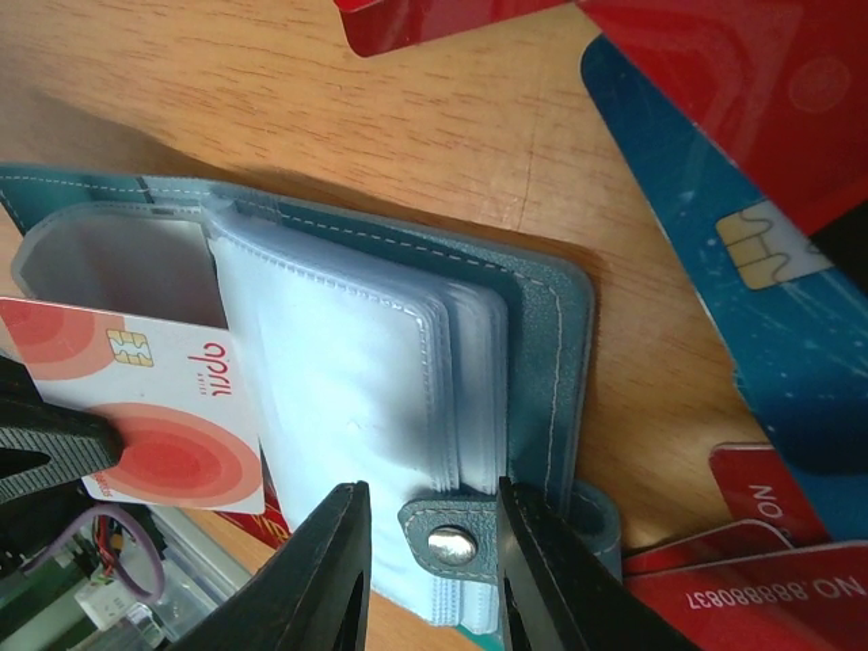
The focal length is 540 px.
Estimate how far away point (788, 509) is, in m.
0.067
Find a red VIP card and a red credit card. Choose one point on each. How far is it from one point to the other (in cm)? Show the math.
Red VIP card: at (749, 536), depth ≈ 7.3 cm
Red credit card: at (757, 487), depth ≈ 6.9 cm
Gap across the image ≈ 0.8 cm
Depth gap = 7.3 - 6.9 = 0.4 cm
Total distance = √(gap across the image² + depth gap²) = √(0.8² + 0.4²) = 0.9 cm
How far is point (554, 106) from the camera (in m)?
0.061
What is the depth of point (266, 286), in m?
0.095
